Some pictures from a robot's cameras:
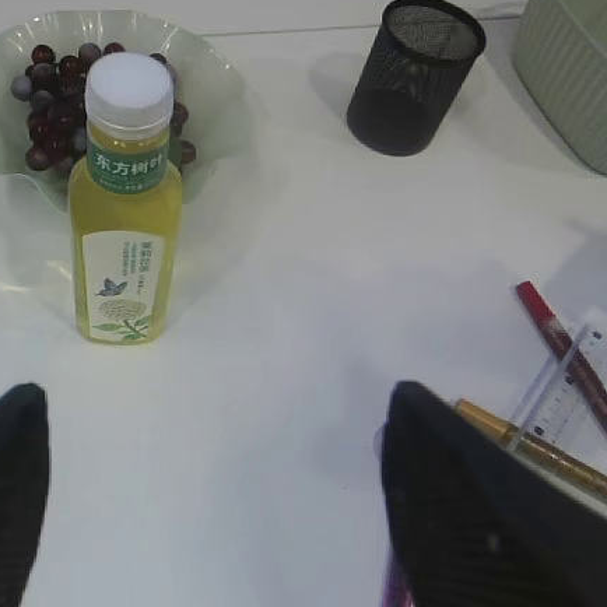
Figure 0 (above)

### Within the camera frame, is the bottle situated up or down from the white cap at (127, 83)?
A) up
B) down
B)

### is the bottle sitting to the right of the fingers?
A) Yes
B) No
B)

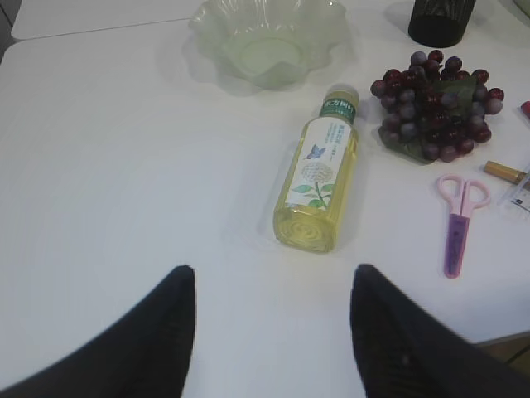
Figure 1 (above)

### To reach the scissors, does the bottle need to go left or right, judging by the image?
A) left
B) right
B)

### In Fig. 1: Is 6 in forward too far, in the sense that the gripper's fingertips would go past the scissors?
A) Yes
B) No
B)

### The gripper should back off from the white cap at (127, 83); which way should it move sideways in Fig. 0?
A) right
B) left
A)

